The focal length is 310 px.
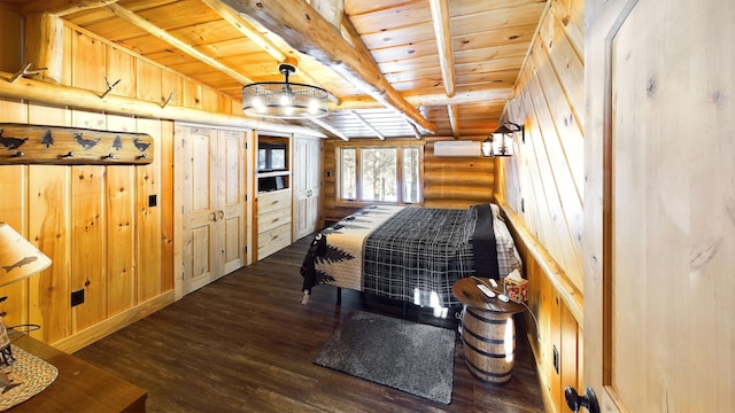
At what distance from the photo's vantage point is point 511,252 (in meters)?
2.73

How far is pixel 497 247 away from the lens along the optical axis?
275 centimetres

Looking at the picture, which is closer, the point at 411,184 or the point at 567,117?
the point at 567,117

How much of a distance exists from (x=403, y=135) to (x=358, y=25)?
3.79 m

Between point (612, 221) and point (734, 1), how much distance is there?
0.43m

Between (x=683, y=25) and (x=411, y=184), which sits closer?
(x=683, y=25)

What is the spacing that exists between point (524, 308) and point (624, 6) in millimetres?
1933

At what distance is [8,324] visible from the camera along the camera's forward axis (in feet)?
7.13

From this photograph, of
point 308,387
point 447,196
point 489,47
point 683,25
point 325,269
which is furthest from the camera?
point 447,196

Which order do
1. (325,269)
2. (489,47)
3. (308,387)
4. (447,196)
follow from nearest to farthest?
1. (308,387)
2. (489,47)
3. (325,269)
4. (447,196)

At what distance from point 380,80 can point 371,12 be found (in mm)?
647

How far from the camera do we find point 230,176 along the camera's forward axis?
4203mm

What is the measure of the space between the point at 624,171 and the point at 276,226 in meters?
5.06

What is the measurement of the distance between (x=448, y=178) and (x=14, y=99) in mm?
5459

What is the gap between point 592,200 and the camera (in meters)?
0.79

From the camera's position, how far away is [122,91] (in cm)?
280

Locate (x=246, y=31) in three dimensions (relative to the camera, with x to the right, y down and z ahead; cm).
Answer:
(-97, -140, 250)

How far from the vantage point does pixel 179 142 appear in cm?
340

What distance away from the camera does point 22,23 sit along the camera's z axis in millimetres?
2131

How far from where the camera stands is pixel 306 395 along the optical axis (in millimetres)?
2064

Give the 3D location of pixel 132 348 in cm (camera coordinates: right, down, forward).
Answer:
(-194, 117, 258)

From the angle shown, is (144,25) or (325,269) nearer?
(144,25)

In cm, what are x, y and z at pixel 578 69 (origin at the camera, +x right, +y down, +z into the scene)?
(92, -60, 137)
